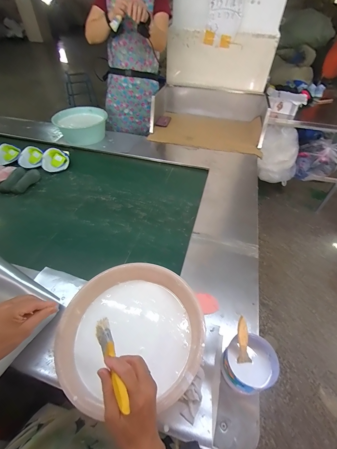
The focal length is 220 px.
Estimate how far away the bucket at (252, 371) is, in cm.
48.2
